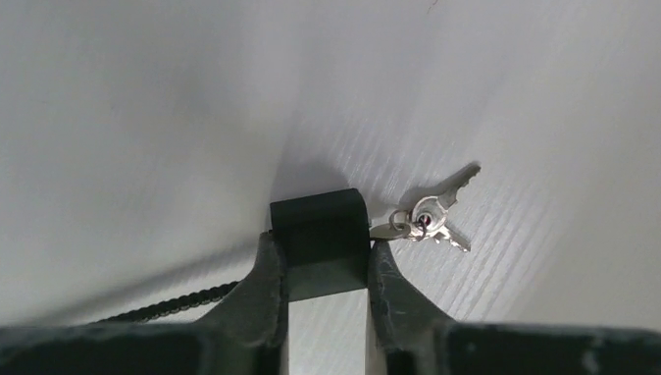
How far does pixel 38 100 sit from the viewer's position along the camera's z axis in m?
0.130

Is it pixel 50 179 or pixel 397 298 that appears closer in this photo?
pixel 397 298

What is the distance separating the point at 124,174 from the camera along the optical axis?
0.460 ft

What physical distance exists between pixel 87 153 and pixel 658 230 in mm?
227

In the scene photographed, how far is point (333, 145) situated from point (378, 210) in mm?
30

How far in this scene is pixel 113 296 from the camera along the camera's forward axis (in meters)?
0.153

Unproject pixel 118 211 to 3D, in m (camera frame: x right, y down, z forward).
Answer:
(-0.072, 0.008, 0.144)

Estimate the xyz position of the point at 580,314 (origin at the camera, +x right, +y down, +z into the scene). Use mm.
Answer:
(114, 58, 187)

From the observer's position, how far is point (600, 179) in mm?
167

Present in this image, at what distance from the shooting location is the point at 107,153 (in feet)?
0.452

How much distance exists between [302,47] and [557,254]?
134 millimetres

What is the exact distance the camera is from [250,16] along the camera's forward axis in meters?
0.131

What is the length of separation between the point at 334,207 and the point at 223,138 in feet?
0.143

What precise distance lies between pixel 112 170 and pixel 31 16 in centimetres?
4.9

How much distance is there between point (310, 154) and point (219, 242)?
4.6cm

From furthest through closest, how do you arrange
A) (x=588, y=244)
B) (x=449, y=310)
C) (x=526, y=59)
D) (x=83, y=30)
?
(x=588, y=244) > (x=526, y=59) > (x=83, y=30) > (x=449, y=310)

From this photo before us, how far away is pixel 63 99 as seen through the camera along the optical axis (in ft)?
0.430

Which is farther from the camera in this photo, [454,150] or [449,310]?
[454,150]

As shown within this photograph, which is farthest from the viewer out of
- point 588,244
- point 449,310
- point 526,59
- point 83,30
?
point 588,244

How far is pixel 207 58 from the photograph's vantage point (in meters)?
0.133

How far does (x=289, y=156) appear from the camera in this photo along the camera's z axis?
146 mm

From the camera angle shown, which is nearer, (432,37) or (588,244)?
(432,37)

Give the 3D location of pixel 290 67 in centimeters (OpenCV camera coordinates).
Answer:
(-1.3, -3.9, 13.7)
